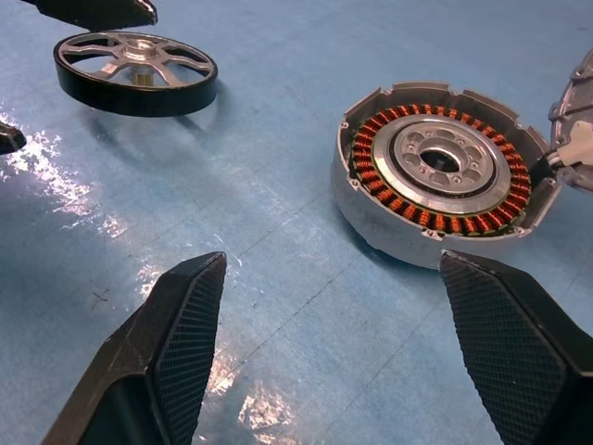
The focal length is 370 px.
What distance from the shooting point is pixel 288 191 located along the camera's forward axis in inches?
7.23

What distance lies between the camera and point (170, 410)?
6.3 centimetres

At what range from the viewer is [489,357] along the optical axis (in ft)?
0.257

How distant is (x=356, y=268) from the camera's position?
0.159m

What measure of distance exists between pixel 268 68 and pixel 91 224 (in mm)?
152

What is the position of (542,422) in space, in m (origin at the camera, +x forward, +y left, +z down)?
(0.062, -0.043, 0.035)

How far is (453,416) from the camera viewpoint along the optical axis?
0.126 m

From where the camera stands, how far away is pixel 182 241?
16.5 centimetres

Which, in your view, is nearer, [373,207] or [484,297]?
[484,297]

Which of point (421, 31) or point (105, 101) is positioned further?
point (421, 31)

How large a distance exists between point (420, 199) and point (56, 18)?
164mm

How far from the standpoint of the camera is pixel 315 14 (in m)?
0.293

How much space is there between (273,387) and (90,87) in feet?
0.520

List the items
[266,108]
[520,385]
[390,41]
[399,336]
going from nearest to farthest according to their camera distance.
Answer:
[520,385], [399,336], [266,108], [390,41]

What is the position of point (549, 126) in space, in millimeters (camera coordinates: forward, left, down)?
(219, -157, -57)

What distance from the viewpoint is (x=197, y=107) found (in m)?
0.201

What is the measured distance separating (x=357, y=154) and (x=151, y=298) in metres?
0.114
